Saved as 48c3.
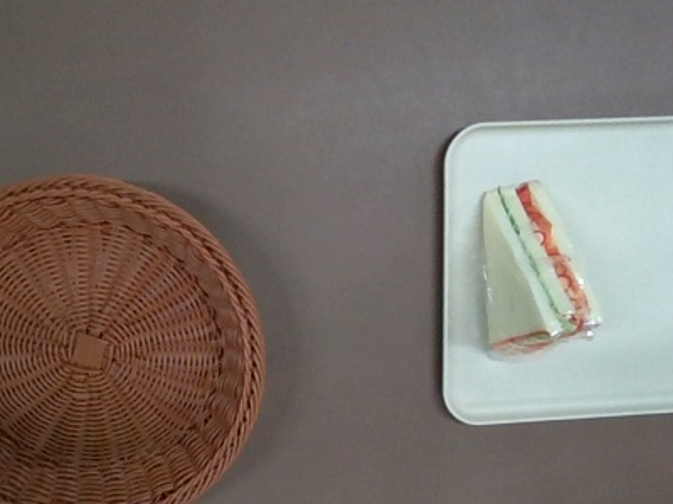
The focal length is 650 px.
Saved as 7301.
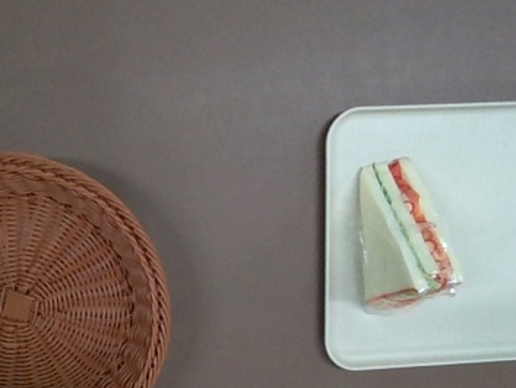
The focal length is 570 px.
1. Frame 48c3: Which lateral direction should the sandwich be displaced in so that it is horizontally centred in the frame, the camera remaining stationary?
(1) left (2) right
1
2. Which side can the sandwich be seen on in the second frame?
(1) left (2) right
2
